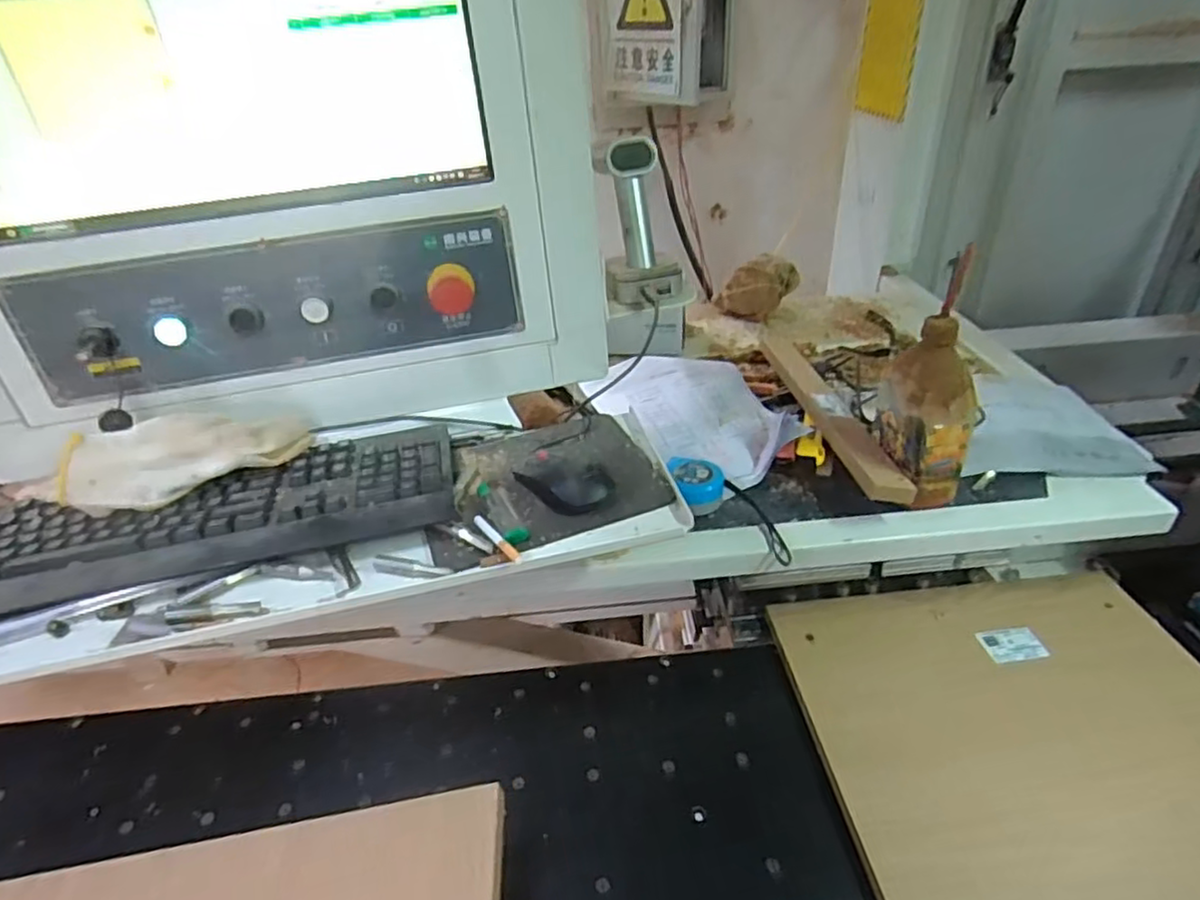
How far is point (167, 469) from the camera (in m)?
0.609
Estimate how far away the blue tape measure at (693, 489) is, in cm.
74.5
